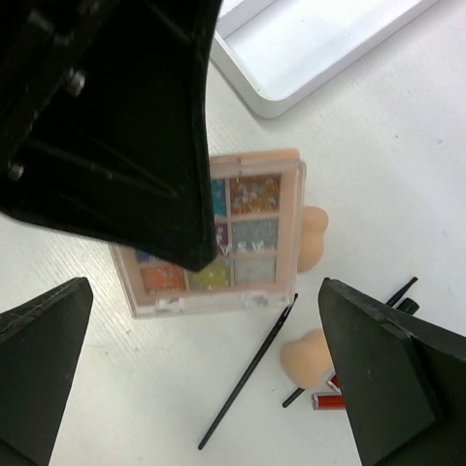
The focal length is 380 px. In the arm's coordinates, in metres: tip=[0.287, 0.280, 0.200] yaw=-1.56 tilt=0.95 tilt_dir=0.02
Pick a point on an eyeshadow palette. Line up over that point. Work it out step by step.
Eyeshadow palette: at (258, 186)
Spot straight below the gripper: (211, 274)
Offset right in the image ~ 0.020 m
Offset up in the image ~ 0.035 m
Image right, in the arm's axes = (cos(yaw), sin(yaw)) = (cos(-1.56), sin(-1.56)) = (0.011, -1.000)
Image up, in the arm's axes = (-sin(yaw), cos(yaw)) = (1.000, 0.011)
Move = offset right * image right + offset up * image up = 0.020 * (0.011, -1.000) + 0.035 * (1.000, 0.011) = (0.035, -0.020) m
Target = tip + move = (0.287, 0.280) + (0.035, -0.020) = (0.322, 0.260) m
Length of the move = sqrt(0.035**2 + (-0.020)**2) = 0.040 m
Lined up to begin with (within 0.02 m)? 0.040 >= 0.02, so no
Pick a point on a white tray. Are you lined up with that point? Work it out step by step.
White tray: at (278, 49)
Spot straight below the gripper: (211, 274)
Offset right in the image ~ 0.064 m
Offset up in the image ~ 0.207 m
Image right, in the arm's axes = (cos(yaw), sin(yaw)) = (cos(-1.56), sin(-1.56)) = (0.011, -1.000)
Image up, in the arm's axes = (-sin(yaw), cos(yaw)) = (1.000, 0.011)
Move = offset right * image right + offset up * image up = 0.064 * (0.011, -1.000) + 0.207 * (1.000, 0.011) = (0.208, -0.062) m
Target = tip + move = (0.287, 0.280) + (0.208, -0.062) = (0.495, 0.218) m
Length of the move = sqrt(0.208**2 + (-0.062)**2) = 0.217 m
Lined up (within 0.02 m)? 0.217 >= 0.02, so no
